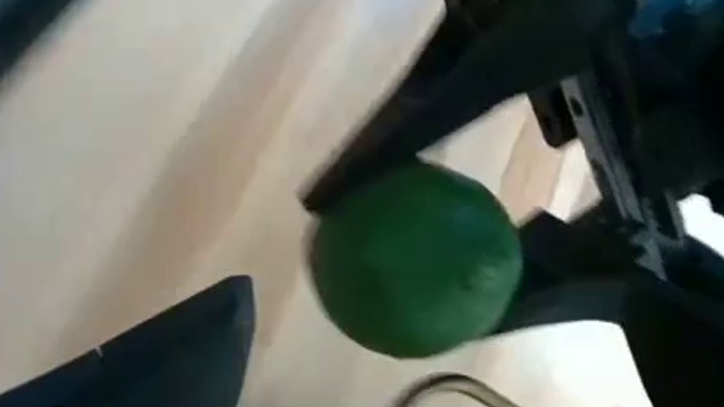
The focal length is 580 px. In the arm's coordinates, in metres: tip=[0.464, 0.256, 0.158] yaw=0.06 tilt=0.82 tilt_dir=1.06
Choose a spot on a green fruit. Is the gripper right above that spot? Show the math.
Green fruit: at (416, 256)
Spot straight below the gripper: (394, 318)
Gap right in the image: about 0.002 m
Gap up in the image: about 0.013 m
Image right, in the arm's axes = (cos(yaw), sin(yaw)) = (cos(0.06), sin(0.06)) = (0.998, 0.060)
Image up, in the arm's axes = (-sin(yaw), cos(yaw)) = (-0.060, 0.998)
Move = gap right * image right + gap up * image up = 0.002 * (0.998, 0.060) + 0.013 * (-0.060, 0.998) = (0.001, 0.013) m
Goal = tip + move = (0.464, 0.256) + (0.001, 0.013) = (0.465, 0.269) m
Distance to move = sqrt(0.001^2 + 0.013^2) = 0.013 m
Lined up (within 0.02 m)? 0.013 < 0.02, so yes
